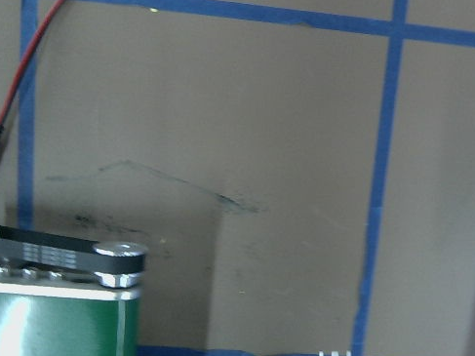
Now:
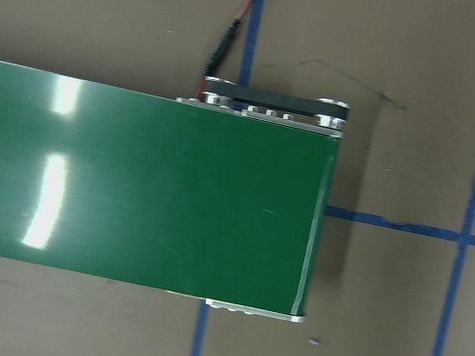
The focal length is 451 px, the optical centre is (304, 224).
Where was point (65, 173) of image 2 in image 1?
out of view
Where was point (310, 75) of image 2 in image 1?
[117, 183]
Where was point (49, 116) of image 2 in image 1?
out of view
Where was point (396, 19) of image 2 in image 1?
[224, 96]
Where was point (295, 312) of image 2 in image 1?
out of view
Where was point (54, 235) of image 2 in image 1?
out of view
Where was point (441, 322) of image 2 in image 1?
out of view
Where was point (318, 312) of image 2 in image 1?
out of view
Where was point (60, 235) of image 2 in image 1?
out of view
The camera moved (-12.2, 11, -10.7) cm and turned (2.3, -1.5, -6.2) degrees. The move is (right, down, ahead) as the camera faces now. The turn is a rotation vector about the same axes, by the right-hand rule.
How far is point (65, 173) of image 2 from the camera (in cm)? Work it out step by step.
Match in image 1: out of view, so can't triangulate
Depth by eye ≈ 35.3 cm
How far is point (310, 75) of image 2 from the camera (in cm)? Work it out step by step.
Match in image 1: (117, 183)
Lens distortion: small
With the camera's turn undone = (117, 183) rotated by (-2.3, 1.5, 6.2) degrees = (136, 182)
Parallax in x = 136 - 310 = -174 px
Pixels from centre = 136 - 304 = -168 px
Depth = (focal length × move right - pixels from centre × move ahead) / parallax = (451 × (-12.2) - (-168) × (-10.7)) / (-174) = (-5502.2 - 1797.6) / (-174) = -7299.8 / (-174) = 42.0 cm
